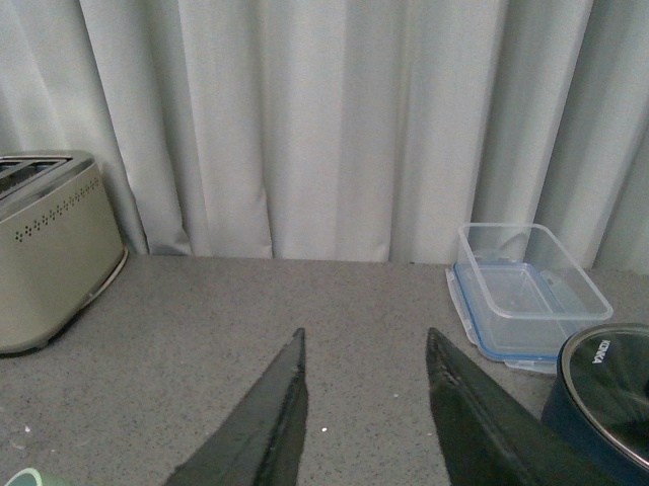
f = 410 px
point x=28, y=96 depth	579 millimeters
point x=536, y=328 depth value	439 millimeters
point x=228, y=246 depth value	670 millimeters
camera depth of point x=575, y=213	613 millimeters
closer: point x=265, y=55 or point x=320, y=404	point x=320, y=404
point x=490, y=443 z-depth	68 millimeters
